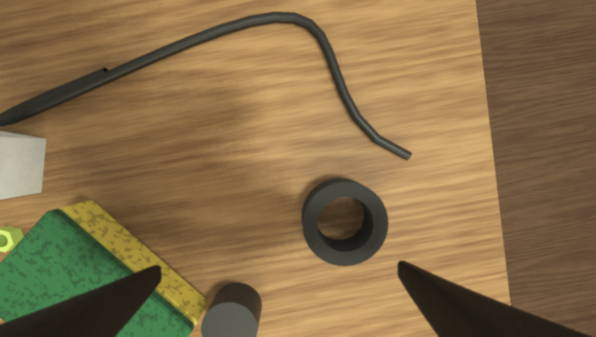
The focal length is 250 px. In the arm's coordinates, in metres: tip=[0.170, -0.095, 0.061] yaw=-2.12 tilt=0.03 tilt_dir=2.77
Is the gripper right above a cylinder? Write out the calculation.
Cylinder: at (233, 312)
Spot straight below the gripper: (283, 236)
Error right in the image ~ -0.028 m
Error up in the image ~ -0.036 m
Image right, in the arm's axes = (cos(yaw), sin(yaw)) = (cos(-2.12), sin(-2.12)) = (-0.522, -0.853)
Image up, in the arm's axes = (-sin(yaw), cos(yaw)) = (0.853, -0.522)
Move = error right * image right + error up * image up = -0.028 * (-0.522, -0.853) + (-0.036) * (0.853, -0.522) = (-0.016, 0.043) m
Goal = tip + move = (0.170, -0.095) + (-0.016, 0.043) = (0.154, -0.052) m
Length of the move = sqrt((-0.016)**2 + 0.043**2) = 0.046 m
Lined up (within 0.02 m)? 0.046 >= 0.02, so no
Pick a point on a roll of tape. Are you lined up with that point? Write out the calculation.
Roll of tape: at (354, 243)
Spot straight below the gripper: (283, 236)
Error right in the image ~ 0.043 m
Error up in the image ~ -0.002 m
Image right, in the arm's axes = (cos(yaw), sin(yaw)) = (cos(-2.12), sin(-2.12)) = (-0.522, -0.853)
Image up, in the arm's axes = (-sin(yaw), cos(yaw)) = (0.853, -0.522)
Move = error right * image right + error up * image up = 0.043 * (-0.522, -0.853) + (-0.002) * (0.853, -0.522) = (-0.024, -0.036) m
Goal = tip + move = (0.170, -0.095) + (-0.024, -0.036) = (0.146, -0.131) m
Length of the move = sqrt((-0.024)**2 + (-0.036)**2) = 0.043 m
Lined up (within 0.02 m)? 0.043 >= 0.02, so no
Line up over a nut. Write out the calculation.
Nut: at (10, 238)
Spot straight below the gripper: (283, 236)
Error right in the image ~ -0.165 m
Error up in the image ~ 0.006 m
Image right, in the arm's axes = (cos(yaw), sin(yaw)) = (cos(-2.12), sin(-2.12)) = (-0.522, -0.853)
Image up, in the arm's axes = (-sin(yaw), cos(yaw)) = (0.853, -0.522)
Move = error right * image right + error up * image up = -0.165 * (-0.522, -0.853) + 0.006 * (0.853, -0.522) = (0.091, 0.138) m
Goal = tip + move = (0.170, -0.095) + (0.091, 0.138) = (0.261, 0.043) m
Length of the move = sqrt(0.091**2 + 0.138**2) = 0.165 m
Lined up before moving (within 0.02 m)? 0.165 >= 0.02, so no
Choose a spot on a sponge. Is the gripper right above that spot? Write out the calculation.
Sponge: at (90, 262)
Spot straight below the gripper: (283, 236)
Error right in the image ~ -0.100 m
Error up in the image ~ -0.001 m
Image right, in the arm's axes = (cos(yaw), sin(yaw)) = (cos(-2.12), sin(-2.12)) = (-0.522, -0.853)
Image up, in the arm's axes = (-sin(yaw), cos(yaw)) = (0.853, -0.522)
Move = error right * image right + error up * image up = -0.100 * (-0.522, -0.853) + (-0.001) * (0.853, -0.522) = (0.051, 0.086) m
Goal = tip + move = (0.170, -0.095) + (0.051, 0.086) = (0.221, -0.009) m
Length of the move = sqrt(0.051**2 + 0.086**2) = 0.100 m
Lined up (within 0.02 m)? 0.100 >= 0.02, so no
